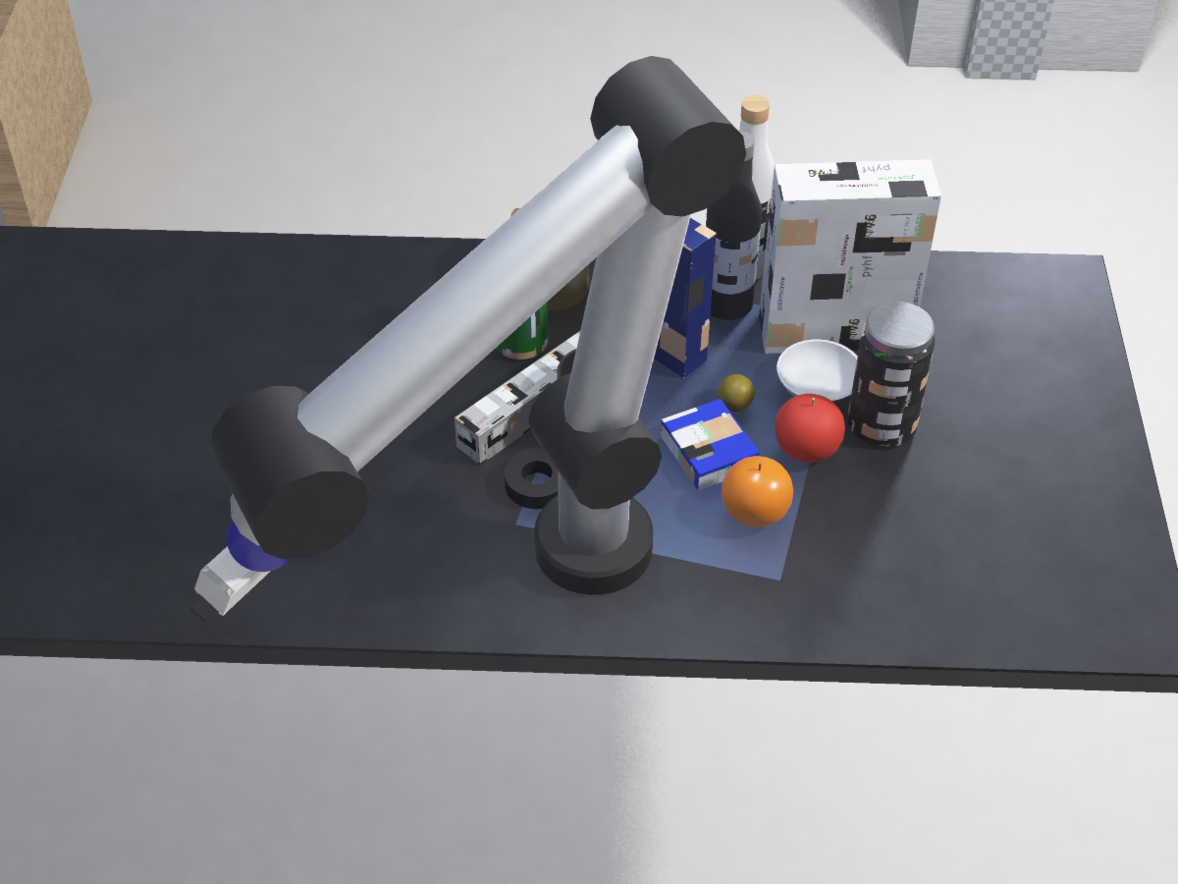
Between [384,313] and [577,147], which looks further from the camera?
[577,147]

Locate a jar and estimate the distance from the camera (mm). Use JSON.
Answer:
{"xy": [891, 373], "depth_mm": 1784}

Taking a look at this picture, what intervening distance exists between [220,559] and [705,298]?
65.7 cm

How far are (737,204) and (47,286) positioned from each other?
798 millimetres

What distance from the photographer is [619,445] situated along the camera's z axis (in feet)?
5.235

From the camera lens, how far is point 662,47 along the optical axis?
3.751m

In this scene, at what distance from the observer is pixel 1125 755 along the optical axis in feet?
8.443

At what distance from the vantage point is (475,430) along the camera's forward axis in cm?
182.2

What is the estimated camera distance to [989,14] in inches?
140.23

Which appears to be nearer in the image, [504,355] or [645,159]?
[645,159]

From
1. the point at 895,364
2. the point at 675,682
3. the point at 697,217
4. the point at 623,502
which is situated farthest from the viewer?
the point at 697,217

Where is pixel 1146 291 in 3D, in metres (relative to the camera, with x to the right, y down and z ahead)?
(1.021, -0.276, 3.244)

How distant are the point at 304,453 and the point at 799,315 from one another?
0.782m

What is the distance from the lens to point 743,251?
1928 millimetres

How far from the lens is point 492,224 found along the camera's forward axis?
11.035 feet

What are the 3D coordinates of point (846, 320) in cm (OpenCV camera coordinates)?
(28.1, -13.2, 193.3)

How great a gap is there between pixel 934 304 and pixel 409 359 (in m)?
0.873

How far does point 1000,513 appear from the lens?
1810 millimetres

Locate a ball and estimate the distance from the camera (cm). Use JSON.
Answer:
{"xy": [736, 392], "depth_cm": 187.6}
